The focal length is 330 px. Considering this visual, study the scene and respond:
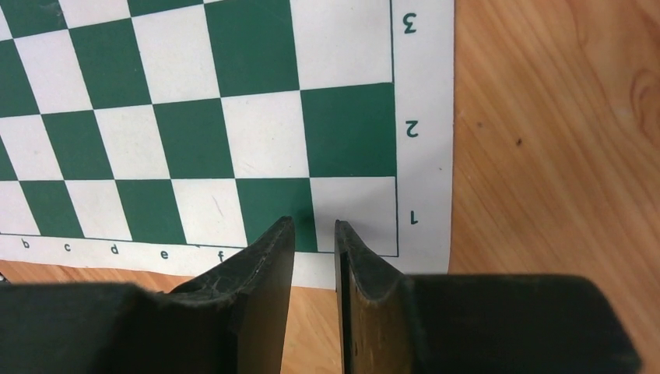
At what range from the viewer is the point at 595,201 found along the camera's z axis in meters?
0.120

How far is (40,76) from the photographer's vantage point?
6.62 inches

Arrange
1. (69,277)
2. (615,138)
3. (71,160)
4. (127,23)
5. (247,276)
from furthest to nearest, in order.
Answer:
(69,277) > (71,160) > (127,23) > (615,138) > (247,276)

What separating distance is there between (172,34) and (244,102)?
0.042m

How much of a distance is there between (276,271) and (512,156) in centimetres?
9.4

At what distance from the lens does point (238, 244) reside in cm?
17.0

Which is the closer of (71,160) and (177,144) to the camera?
(177,144)

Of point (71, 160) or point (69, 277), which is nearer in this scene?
point (71, 160)

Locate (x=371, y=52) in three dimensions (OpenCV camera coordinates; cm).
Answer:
(1.6, -4.8, 12.2)

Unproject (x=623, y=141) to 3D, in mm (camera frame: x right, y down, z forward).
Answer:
(100, -15, 112)

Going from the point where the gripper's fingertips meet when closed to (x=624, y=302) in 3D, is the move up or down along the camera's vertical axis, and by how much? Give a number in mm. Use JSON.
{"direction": "down", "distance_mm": 28}

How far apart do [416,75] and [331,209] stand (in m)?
0.065

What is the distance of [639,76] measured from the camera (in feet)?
0.344

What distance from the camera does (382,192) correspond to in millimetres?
139

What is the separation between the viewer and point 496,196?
0.129m

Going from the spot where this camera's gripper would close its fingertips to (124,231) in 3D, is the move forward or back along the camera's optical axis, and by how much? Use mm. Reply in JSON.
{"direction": "forward", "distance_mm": 41}

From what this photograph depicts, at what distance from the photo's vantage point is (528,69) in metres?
0.112

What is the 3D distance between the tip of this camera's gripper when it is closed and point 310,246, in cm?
1.5

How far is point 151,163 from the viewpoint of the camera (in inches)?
6.60

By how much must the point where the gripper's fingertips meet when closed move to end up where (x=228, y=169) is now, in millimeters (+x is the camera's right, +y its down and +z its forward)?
(-40, -25, 7)

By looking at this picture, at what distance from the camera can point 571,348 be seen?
2.9cm

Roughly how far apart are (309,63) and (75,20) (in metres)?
0.114

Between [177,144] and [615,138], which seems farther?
[177,144]

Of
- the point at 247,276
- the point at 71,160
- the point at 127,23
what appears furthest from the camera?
the point at 71,160

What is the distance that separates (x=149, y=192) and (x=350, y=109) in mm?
116

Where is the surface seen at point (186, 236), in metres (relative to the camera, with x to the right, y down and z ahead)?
(-0.075, 0.027, 0.178)

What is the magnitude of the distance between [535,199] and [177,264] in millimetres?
179
